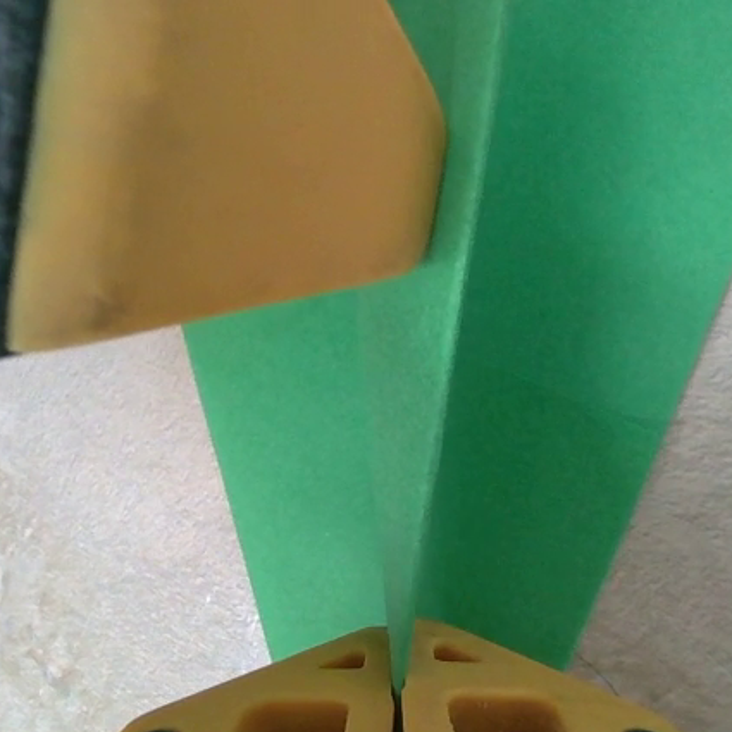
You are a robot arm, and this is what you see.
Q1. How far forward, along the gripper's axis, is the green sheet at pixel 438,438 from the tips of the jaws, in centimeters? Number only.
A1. 1.4

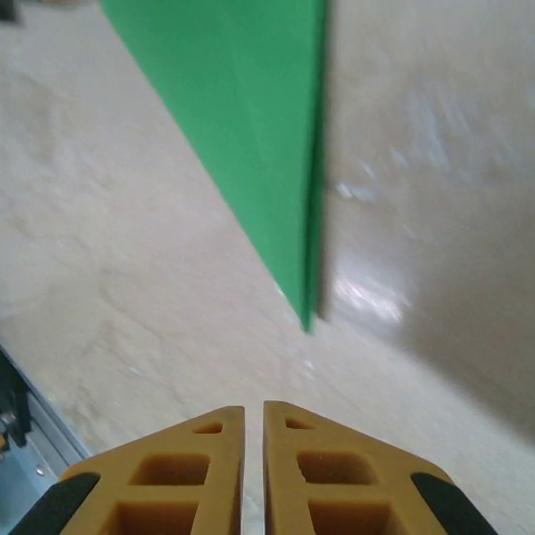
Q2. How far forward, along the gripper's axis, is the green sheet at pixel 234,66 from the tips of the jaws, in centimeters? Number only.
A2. 6.4

